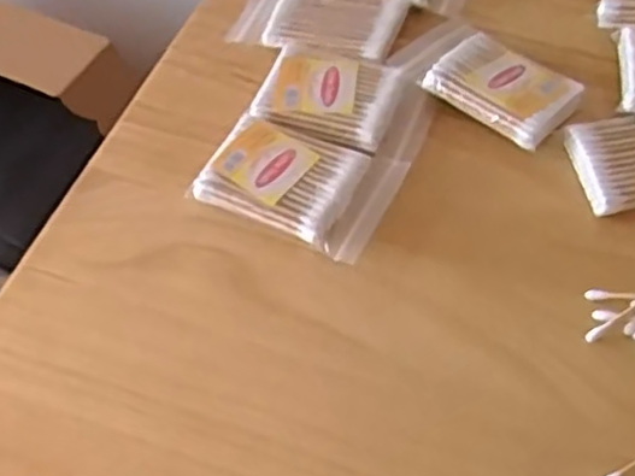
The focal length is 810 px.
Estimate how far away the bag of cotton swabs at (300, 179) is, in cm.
41.5
